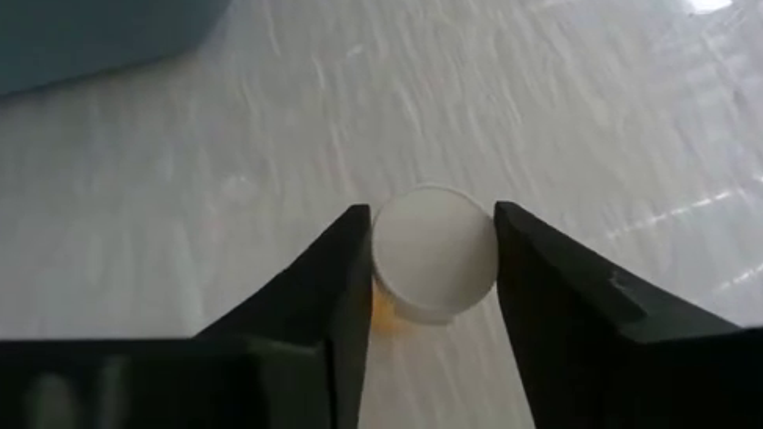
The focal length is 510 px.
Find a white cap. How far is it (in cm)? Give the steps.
Location: (433, 227)
Edges: (434, 187), (434, 323)
Size in pixels = 323 − 187 = 136 px
Physical size ≈ 2.5 cm
Distance from the camera = focal length × physical size / size in pixels = 510 × 2.5 / 136 = 9.4 cm
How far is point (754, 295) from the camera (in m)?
0.161
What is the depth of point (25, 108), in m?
0.165
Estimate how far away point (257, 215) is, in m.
0.157
